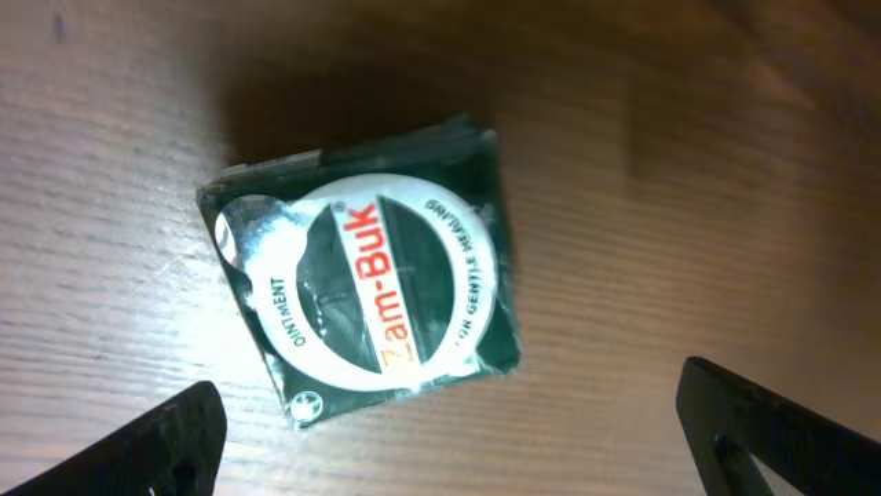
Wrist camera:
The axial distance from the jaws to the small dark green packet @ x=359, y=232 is 0.5 inches.
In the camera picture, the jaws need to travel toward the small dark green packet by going up.
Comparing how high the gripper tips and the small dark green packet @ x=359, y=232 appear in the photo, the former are lower.
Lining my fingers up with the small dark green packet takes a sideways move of 0.6 inches left.
